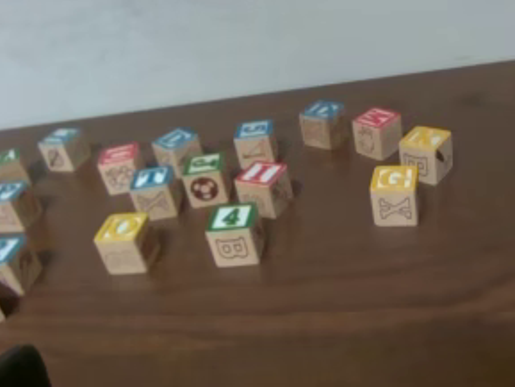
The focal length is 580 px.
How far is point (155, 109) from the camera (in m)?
0.637
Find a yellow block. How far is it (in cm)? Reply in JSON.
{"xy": [394, 177], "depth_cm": 39.5}
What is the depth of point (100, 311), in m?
0.370
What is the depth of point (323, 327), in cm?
33.0
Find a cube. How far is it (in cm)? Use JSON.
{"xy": [236, 238], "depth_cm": 37.7}
